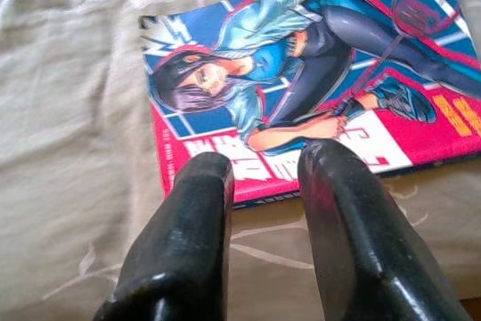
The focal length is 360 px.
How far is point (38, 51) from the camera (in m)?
0.276
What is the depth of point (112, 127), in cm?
25.5
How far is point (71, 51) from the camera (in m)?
0.272
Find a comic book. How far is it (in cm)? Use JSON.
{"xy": [257, 75], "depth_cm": 23.8}
